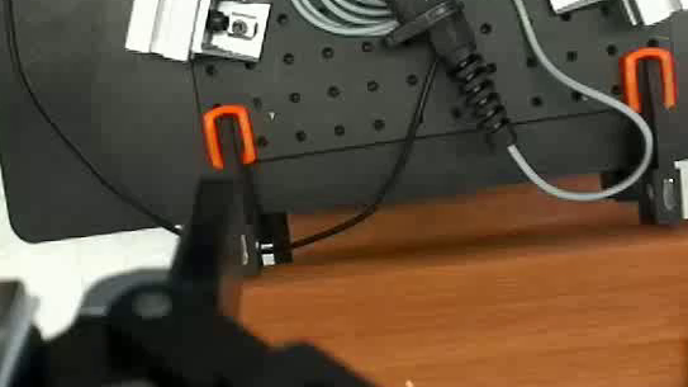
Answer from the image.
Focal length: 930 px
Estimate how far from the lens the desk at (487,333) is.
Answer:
The camera is 60.2 cm from the desk at (487,333).
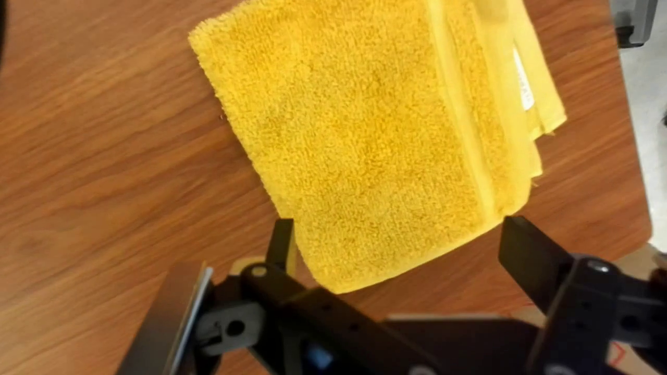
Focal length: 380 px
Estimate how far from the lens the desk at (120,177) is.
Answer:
The camera is 24.0 cm from the desk at (120,177).
